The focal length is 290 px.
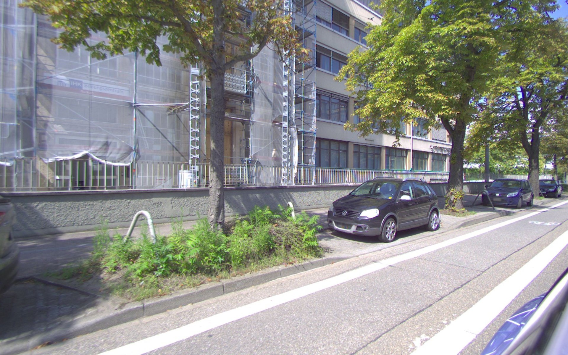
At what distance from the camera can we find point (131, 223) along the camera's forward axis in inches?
304

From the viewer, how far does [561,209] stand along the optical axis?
13976 millimetres

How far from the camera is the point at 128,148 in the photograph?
11.8m

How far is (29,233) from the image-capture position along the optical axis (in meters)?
6.45

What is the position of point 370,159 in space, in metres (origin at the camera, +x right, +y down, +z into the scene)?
(9.64, -1.53, 31.29)

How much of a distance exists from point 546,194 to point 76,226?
28396mm

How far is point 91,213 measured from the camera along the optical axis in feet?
23.5

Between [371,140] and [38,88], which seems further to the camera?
[371,140]

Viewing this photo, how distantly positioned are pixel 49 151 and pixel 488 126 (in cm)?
2629

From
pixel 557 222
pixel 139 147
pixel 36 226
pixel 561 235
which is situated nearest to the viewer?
pixel 36 226

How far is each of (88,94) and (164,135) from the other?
9.88 feet

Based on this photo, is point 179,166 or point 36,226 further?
point 179,166

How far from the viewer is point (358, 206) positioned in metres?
7.14

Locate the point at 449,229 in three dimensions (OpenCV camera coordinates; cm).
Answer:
(508, 159, 880)

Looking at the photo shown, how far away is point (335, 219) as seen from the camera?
7411 mm

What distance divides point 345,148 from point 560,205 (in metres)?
15.8

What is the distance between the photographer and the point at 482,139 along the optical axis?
22.0 m

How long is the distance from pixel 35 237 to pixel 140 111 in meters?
8.39

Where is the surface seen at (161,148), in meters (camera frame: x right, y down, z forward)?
(-5.07, -1.05, 12.60)

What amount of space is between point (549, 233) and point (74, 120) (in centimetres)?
1619

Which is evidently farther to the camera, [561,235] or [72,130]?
[72,130]

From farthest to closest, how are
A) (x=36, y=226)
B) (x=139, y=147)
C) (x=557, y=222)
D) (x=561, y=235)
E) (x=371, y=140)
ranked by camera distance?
1. (x=371, y=140)
2. (x=139, y=147)
3. (x=557, y=222)
4. (x=561, y=235)
5. (x=36, y=226)

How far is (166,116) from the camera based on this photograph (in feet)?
41.4
